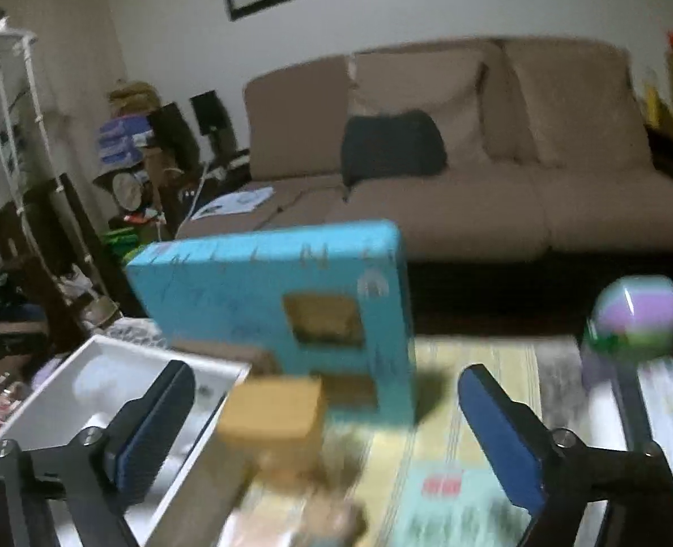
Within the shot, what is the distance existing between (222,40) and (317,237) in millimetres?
1818

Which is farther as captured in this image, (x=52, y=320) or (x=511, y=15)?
(x=511, y=15)

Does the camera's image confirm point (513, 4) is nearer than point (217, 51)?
Yes

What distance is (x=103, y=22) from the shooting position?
1440 mm

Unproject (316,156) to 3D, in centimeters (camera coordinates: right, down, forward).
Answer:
(-8.4, -49.7, 143.0)

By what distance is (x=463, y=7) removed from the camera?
1.137 metres

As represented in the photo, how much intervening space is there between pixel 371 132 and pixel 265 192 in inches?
18.46

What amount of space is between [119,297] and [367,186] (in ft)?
4.091

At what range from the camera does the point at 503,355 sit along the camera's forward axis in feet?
1.363

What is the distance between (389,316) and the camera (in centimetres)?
27.9

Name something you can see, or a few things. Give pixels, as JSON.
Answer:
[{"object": "yellow checked tablecloth", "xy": [476, 359]}]

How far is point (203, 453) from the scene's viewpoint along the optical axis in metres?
0.266

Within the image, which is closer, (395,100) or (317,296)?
(317,296)

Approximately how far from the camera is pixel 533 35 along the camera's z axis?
1.100m

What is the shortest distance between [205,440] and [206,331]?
125mm

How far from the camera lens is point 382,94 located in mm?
1186

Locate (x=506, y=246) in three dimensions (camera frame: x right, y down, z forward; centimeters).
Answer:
(43.2, -6.7, 81.1)

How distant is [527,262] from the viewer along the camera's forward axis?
817mm
